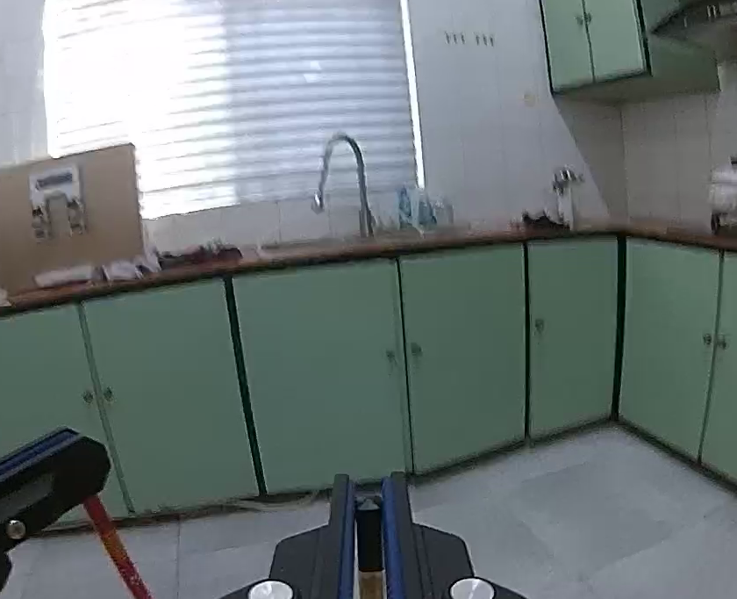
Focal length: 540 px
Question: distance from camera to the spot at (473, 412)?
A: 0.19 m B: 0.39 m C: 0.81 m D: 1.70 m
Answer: D

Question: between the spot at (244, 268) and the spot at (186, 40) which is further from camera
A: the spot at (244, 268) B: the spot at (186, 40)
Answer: B

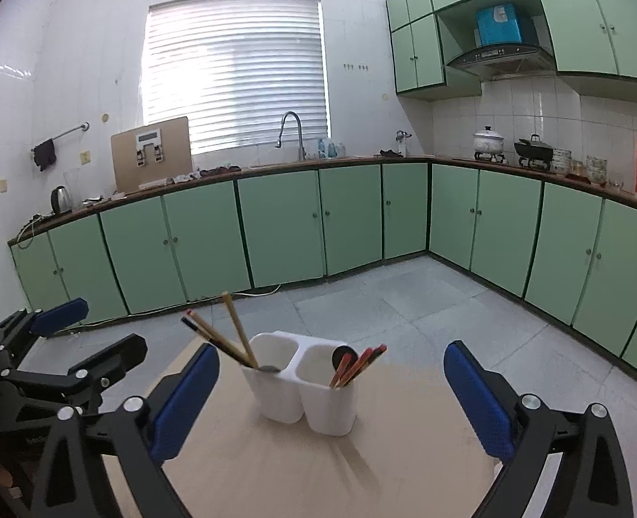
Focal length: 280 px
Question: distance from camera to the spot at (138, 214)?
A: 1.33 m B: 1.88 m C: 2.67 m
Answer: A

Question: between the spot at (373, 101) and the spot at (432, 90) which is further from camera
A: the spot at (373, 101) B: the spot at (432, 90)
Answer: A

